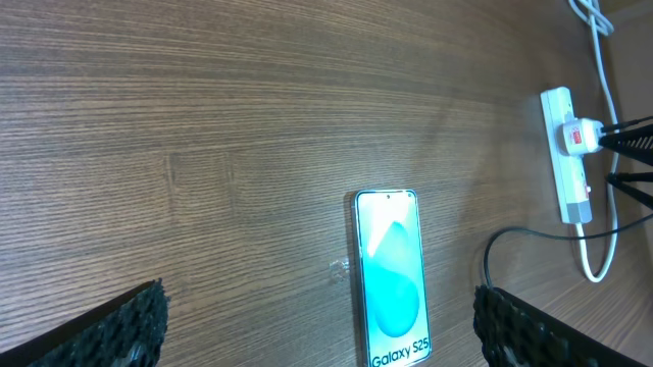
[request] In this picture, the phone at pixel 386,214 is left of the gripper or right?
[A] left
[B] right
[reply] B
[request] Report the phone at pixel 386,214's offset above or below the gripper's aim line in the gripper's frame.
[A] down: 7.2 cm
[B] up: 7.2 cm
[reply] A
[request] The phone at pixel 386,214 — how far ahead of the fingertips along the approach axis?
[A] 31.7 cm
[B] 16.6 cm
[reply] B
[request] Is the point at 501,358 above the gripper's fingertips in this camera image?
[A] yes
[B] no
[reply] B
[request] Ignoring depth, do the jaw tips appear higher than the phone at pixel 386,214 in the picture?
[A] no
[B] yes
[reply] A
